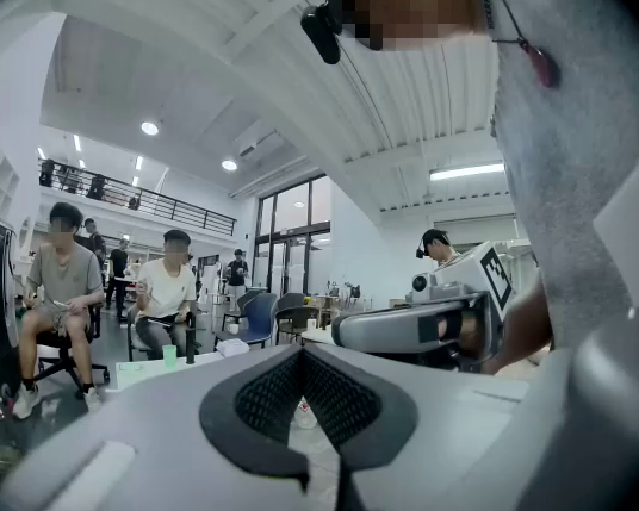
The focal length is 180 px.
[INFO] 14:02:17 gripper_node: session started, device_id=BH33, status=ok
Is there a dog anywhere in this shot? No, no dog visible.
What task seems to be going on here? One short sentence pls Someone seems to be demoing or testing hand-held grippers in a workshop-like room, but the exact task isn't clear.
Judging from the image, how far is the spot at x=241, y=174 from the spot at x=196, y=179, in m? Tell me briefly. Estimated: 1.66 metres.
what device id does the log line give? BH33
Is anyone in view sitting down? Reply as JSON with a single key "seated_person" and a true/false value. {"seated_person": true}
